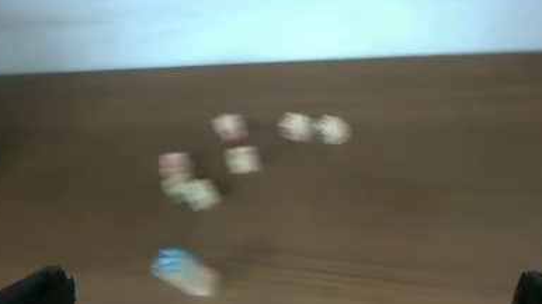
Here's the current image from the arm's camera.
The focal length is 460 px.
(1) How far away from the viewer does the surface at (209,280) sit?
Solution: The estimated depth of the surface at (209,280) from the camera is 62.1cm.
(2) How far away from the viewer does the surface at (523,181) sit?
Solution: The estimated depth of the surface at (523,181) from the camera is 61.0cm.
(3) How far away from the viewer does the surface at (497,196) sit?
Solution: The estimated depth of the surface at (497,196) from the camera is 60.6cm.
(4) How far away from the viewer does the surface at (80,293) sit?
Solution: The estimated depth of the surface at (80,293) from the camera is 65.9cm.
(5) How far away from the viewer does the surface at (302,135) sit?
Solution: The estimated depth of the surface at (302,135) from the camera is 74.1cm.
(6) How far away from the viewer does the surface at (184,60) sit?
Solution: The estimated depth of the surface at (184,60) from the camera is 92.1cm.
